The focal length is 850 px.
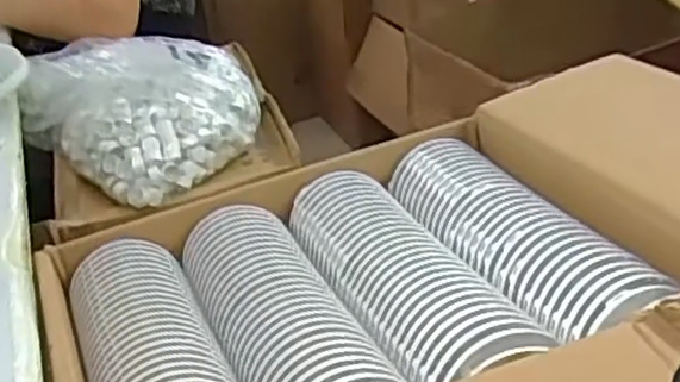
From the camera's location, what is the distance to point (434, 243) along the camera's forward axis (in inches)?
30.62

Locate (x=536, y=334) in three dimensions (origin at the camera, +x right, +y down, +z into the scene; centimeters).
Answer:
(14.1, 10.3, 61.0)

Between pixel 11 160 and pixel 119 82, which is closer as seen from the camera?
pixel 11 160

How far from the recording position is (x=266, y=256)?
2.642 feet

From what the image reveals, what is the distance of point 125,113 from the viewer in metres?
1.00

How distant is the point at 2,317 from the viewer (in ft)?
2.12

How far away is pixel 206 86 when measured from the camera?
105.6 centimetres

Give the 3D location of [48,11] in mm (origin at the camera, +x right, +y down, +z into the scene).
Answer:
(-455, -280, 1322)

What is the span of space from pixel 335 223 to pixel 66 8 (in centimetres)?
72.1

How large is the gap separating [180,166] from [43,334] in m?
0.36

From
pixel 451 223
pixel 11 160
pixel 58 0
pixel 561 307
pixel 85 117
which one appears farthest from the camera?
pixel 58 0

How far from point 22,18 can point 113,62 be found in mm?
391

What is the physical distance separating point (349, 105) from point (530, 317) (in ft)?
6.53

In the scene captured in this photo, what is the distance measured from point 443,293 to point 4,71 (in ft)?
2.01

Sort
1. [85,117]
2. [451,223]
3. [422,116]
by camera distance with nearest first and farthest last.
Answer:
1. [451,223]
2. [85,117]
3. [422,116]

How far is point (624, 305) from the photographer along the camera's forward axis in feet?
2.04

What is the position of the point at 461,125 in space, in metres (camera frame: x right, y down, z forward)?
(0.132, -0.071, 0.930)

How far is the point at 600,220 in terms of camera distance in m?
0.78

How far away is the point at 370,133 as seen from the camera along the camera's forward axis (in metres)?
2.71

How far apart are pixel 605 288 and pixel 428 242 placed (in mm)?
185

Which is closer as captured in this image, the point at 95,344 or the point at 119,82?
the point at 95,344

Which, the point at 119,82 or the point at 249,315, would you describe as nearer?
the point at 249,315

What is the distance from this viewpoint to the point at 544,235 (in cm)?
72.6
